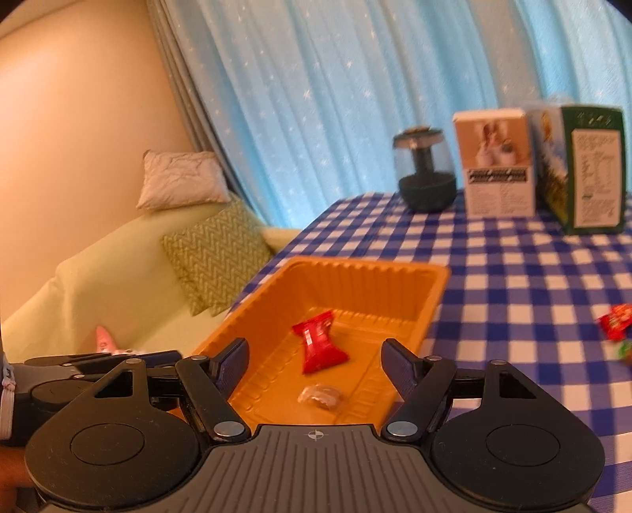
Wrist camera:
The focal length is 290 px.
camera-to-surface at (383,201) distance ... 67.8 cm
distant one of the surface at (121,221), the surface at (523,78) ... the surface at (121,221)
depth at the surface at (422,351) ... 28.3 cm
the surface at (305,299) depth from viewpoint ... 39.7 cm
spatial distance the surface at (383,201) to the surface at (176,315) ... 99.9 cm
more remote of the surface at (176,315) and the surface at (555,261) ... the surface at (176,315)
